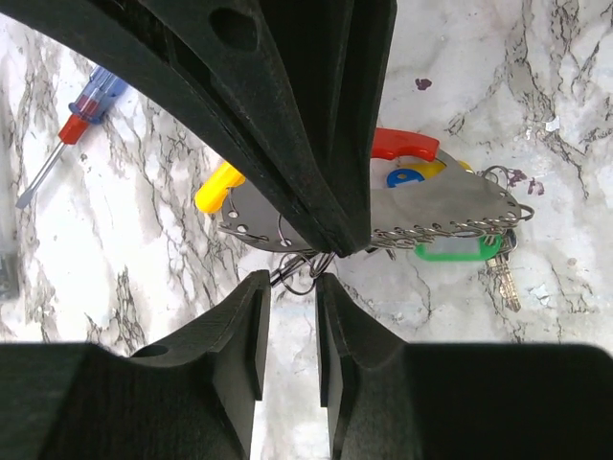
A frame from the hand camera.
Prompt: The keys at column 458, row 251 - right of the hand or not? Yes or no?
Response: yes

